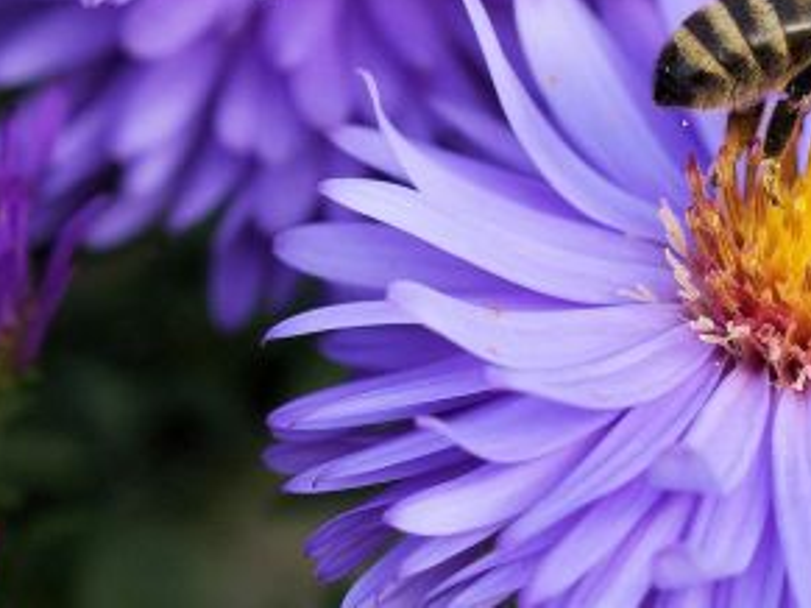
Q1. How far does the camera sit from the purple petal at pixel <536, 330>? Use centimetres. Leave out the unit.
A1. 12.3

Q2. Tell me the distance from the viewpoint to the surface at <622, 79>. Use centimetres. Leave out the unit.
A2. 13.6

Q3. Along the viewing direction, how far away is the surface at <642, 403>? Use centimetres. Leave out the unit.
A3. 12.3

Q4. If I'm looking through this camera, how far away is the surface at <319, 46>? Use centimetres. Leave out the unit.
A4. 14.1

